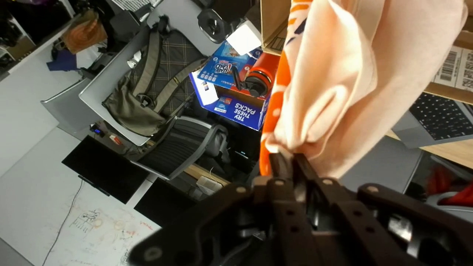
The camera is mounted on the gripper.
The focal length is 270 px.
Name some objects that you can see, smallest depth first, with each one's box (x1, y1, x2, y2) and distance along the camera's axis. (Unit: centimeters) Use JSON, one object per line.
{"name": "cardboard box", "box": [261, 0, 291, 55], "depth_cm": 55.4}
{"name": "red water bottle", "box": [232, 52, 280, 97], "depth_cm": 71.2}
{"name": "laptop", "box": [392, 93, 473, 148], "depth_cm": 82.5}
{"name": "blue snack box", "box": [198, 41, 262, 89], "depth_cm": 85.5}
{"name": "cardboard box", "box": [190, 70, 270, 131], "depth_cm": 94.1}
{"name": "green backpack", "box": [102, 29, 206, 137], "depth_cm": 152.5}
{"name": "laptop", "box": [41, 78, 101, 133], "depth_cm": 223.5}
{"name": "black office chair", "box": [135, 116, 229, 180], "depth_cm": 236.2}
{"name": "black monitor", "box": [134, 178, 197, 227], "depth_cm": 266.6}
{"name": "black monitor", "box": [62, 136, 149, 204], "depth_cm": 285.8}
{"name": "whiteboard", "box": [0, 128, 160, 266], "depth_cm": 314.0}

